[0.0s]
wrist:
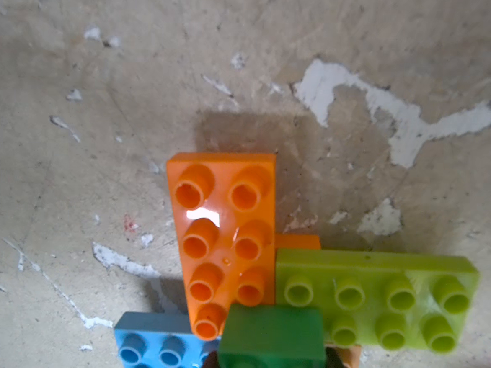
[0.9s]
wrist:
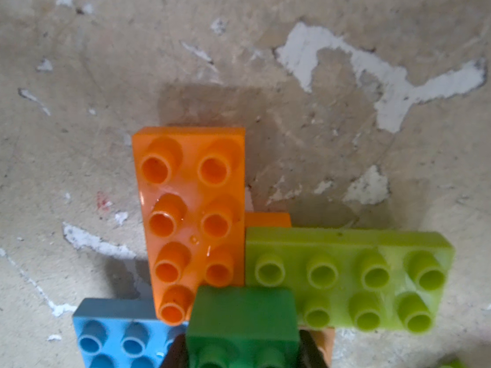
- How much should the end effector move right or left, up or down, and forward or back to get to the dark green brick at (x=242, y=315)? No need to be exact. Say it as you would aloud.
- right zero centimetres, then up two centimetres, then back zero centimetres
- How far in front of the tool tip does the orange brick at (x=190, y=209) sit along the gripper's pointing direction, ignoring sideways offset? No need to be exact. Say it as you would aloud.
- one centimetre
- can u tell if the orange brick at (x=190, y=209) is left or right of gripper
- left
